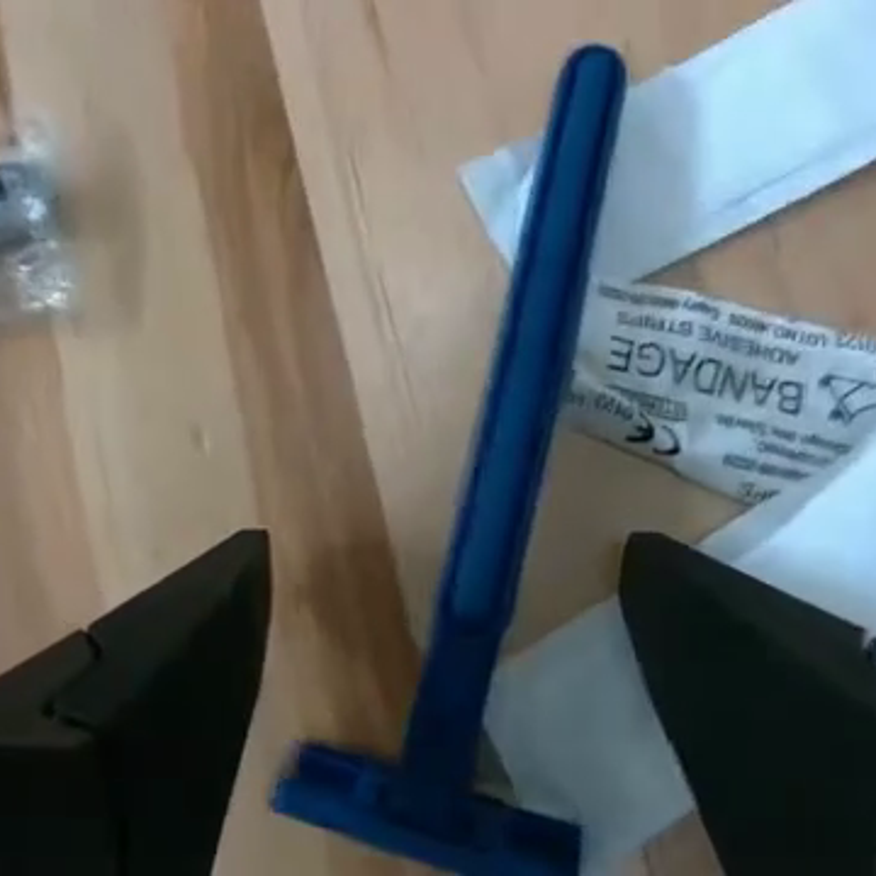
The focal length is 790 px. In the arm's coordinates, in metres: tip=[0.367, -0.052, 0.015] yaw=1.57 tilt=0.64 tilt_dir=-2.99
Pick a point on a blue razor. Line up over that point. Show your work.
Blue razor: at (502, 487)
Spot straight below the gripper: (455, 582)
Error right in the picture ≈ 0.007 m
Error up in the picture ≈ 0.011 m
Picture right, in the arm's axes = (cos(yaw), sin(yaw)) = (cos(1.57), sin(1.57)) = (0.001, 1.000)
Picture up, in the arm's axes = (-sin(yaw), cos(yaw)) = (-1.000, 0.001)
Move = error right × picture right + error up × picture up = 0.007 × (0.001, 1.000) + 0.011 × (-1.000, 0.001) = (-0.011, 0.007) m
Goal = tip + move = (0.367, -0.052) + (-0.011, 0.007) = (0.356, -0.045) m
Length of the move = √((-0.011)² + 0.007²) = 0.013 m
Lined up to begin with (within 0.02 m)? 0.013 < 0.02, so yes
